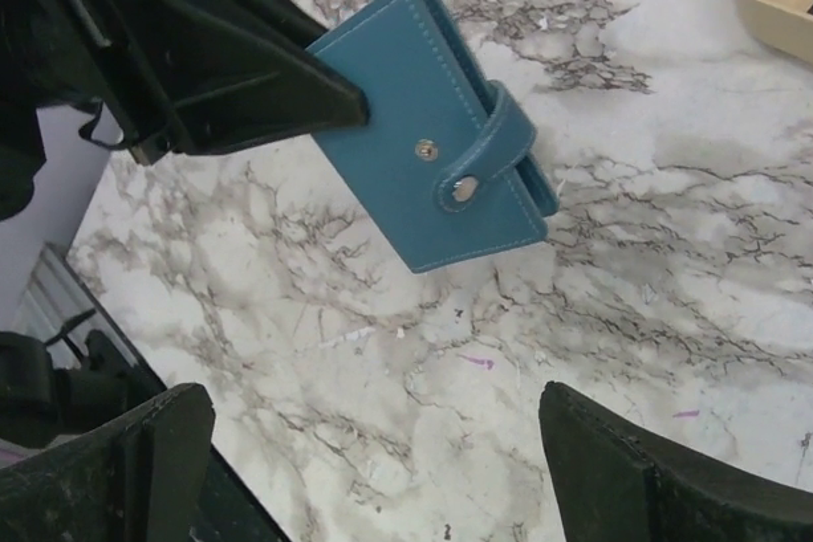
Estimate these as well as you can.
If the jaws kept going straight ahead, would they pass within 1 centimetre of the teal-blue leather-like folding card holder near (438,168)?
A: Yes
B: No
B

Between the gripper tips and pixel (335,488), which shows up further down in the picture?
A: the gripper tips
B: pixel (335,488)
B

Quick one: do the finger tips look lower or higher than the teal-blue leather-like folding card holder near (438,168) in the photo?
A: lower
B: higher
A

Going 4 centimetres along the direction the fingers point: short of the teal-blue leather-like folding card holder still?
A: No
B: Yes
B

